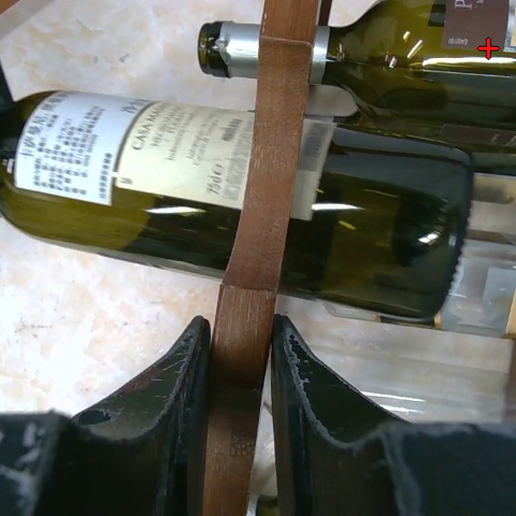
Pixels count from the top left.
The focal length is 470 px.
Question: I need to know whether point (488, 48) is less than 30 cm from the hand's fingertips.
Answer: Yep.

